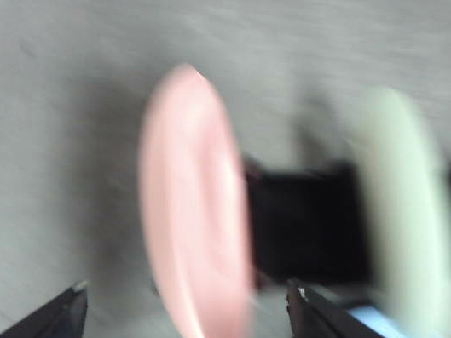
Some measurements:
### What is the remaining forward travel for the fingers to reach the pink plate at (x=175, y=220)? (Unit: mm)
81

